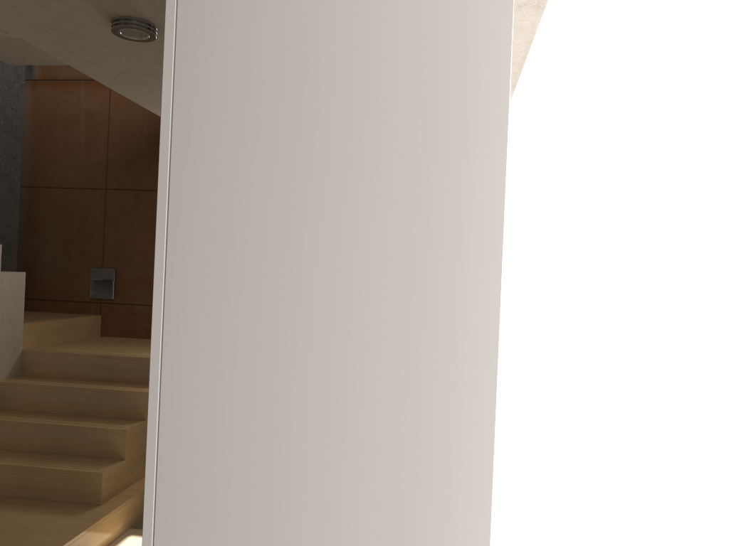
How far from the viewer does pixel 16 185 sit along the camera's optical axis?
5.43 m

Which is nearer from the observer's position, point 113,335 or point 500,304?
point 500,304

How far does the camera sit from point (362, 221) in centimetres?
106

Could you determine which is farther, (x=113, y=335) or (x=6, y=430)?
(x=113, y=335)

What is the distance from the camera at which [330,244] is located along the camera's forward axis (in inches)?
42.1

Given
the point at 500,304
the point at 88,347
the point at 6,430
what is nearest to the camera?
the point at 500,304

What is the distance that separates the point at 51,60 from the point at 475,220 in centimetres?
389

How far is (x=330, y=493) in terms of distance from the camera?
107 cm

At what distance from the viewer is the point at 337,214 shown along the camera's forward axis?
1.07 metres

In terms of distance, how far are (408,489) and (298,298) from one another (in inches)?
14.5

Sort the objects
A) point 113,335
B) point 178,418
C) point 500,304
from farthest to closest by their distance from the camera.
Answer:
point 113,335 > point 178,418 > point 500,304

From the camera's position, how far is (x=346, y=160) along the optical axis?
1068 millimetres

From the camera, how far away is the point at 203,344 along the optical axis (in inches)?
43.2

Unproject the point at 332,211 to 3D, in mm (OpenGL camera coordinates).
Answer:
(-55, 104, -1070)

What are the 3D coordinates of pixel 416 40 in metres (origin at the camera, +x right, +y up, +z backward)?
(0.09, 0.39, -1.05)

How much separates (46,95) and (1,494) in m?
3.43

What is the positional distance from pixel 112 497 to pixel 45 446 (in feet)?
1.87

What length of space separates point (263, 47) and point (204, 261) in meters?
0.38

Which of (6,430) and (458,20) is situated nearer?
(458,20)

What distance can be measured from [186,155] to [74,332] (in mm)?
4423

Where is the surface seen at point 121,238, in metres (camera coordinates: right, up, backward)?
(-2.07, 0.29, -5.36)

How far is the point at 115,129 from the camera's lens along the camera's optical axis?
5372mm

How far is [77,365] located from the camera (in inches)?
171
